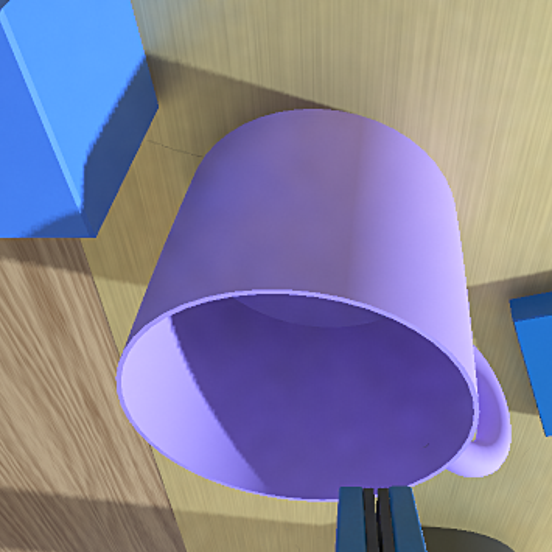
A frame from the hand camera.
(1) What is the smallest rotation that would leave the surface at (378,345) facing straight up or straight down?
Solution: 88 deg
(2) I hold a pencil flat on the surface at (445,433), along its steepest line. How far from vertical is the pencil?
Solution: 0 deg
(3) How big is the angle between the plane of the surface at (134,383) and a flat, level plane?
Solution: 90 deg
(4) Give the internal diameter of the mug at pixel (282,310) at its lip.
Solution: 8.1 cm
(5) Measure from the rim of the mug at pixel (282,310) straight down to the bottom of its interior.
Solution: 6.1 cm
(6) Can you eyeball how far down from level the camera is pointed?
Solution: 45 deg
